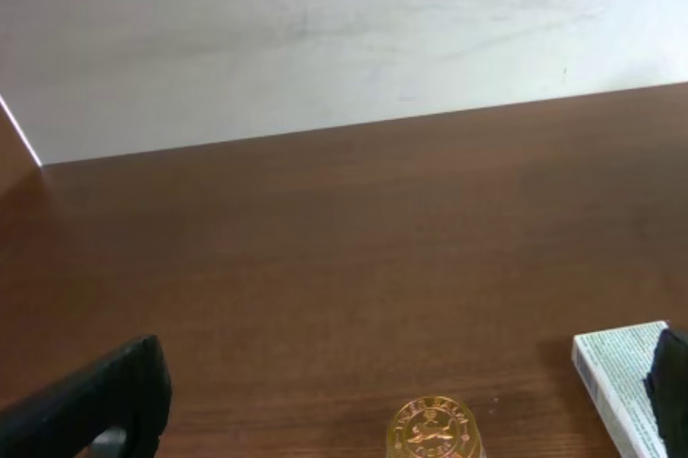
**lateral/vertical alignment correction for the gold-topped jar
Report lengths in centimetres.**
right by 0.9 cm, then down by 11.0 cm

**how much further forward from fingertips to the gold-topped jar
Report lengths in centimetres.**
7.0 cm

